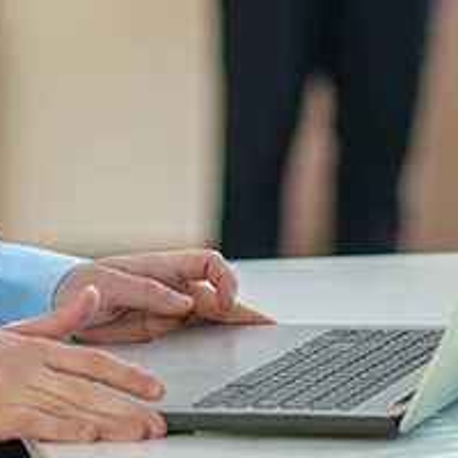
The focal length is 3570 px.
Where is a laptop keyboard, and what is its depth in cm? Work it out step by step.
Location: (330, 372)
Edge pixels: (195, 406), (436, 342)
Span in the image = √((436 − 195)² + (406 − 342)²) = 249 px
True span ≈ 15.4 cm
Depth = focal length × true span ÷ span in the image = 3570 × 15.4 ÷ 249 = 220.8 cm
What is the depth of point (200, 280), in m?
2.451
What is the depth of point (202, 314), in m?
2.437
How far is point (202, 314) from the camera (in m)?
2.437
